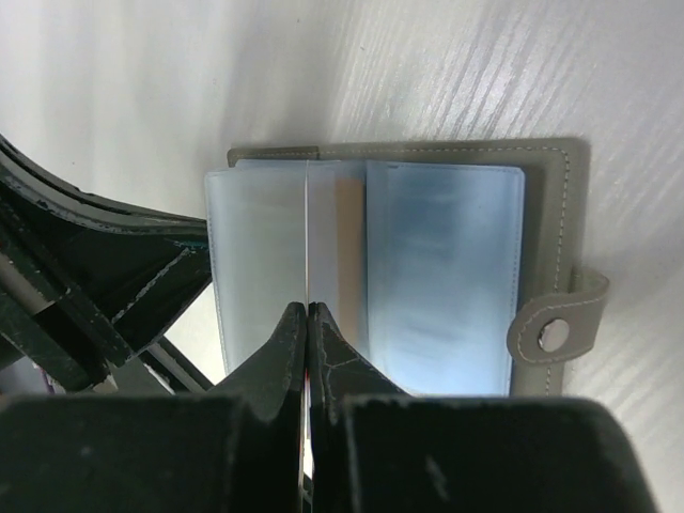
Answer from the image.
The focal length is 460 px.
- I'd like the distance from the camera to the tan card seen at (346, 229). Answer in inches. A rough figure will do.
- Roughly 8 in.
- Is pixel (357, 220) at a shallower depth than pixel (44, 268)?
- No
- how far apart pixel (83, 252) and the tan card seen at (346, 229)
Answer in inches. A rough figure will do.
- ~4 in
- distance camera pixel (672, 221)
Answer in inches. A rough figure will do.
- Its depth is about 5 in.
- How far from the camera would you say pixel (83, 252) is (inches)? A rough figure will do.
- Roughly 7 in from the viewpoint.
